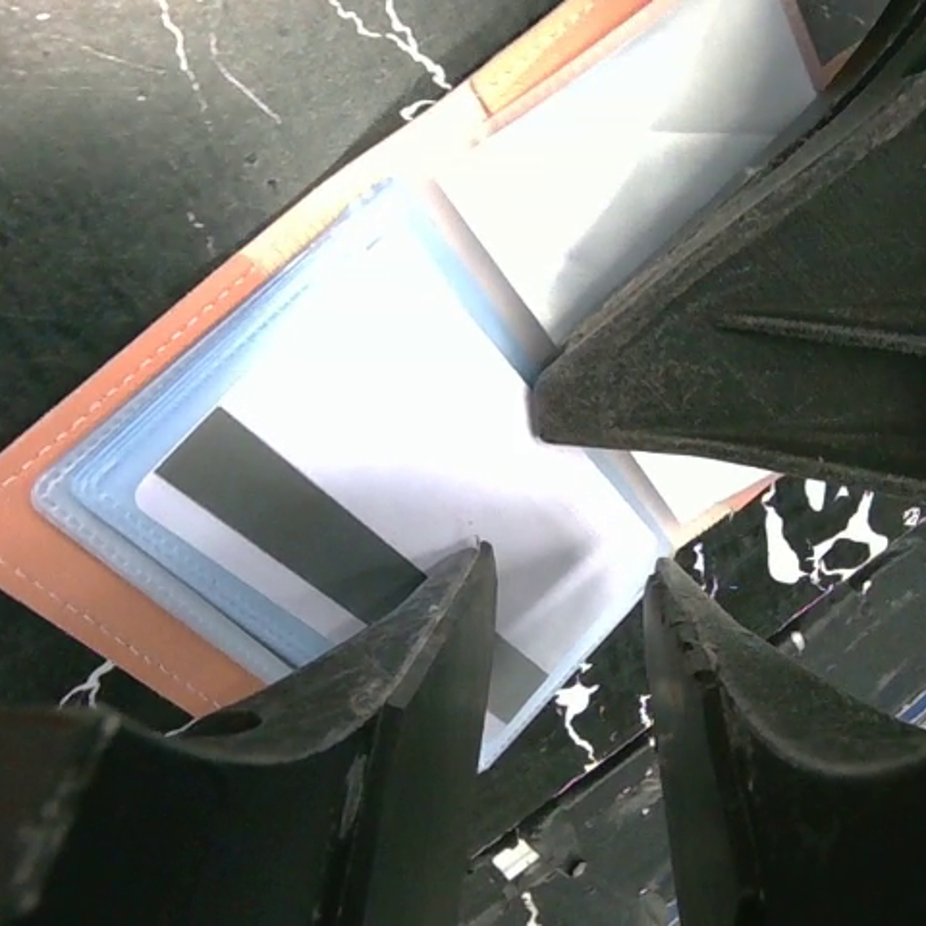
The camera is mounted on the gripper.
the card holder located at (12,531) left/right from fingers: Left: 7.9 cm.
